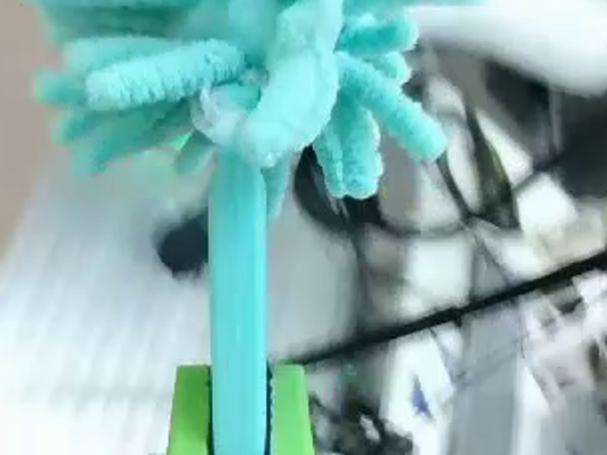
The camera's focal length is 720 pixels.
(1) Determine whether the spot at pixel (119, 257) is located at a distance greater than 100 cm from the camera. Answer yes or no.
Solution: No.
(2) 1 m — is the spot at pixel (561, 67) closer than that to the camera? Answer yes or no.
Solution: Yes.
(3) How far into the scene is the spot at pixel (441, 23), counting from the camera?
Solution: 74.3 cm.
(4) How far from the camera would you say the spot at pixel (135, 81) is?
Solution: 10.0 cm.
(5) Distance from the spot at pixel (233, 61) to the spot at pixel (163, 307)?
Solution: 60.7 cm.
